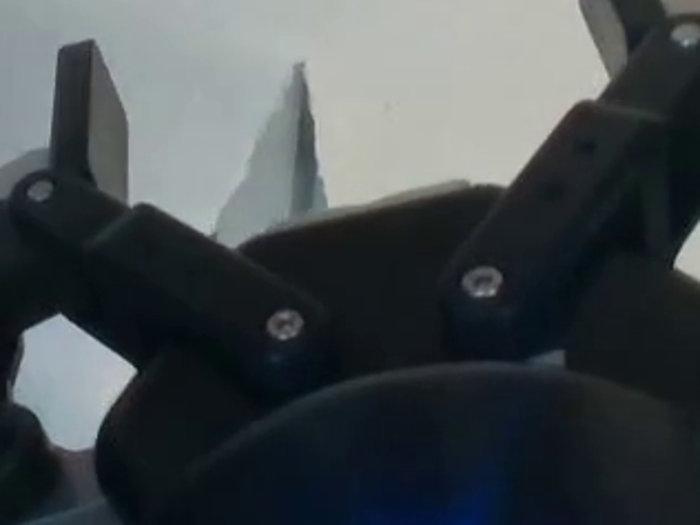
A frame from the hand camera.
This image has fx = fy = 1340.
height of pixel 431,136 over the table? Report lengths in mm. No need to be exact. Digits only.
0
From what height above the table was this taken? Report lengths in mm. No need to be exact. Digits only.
420
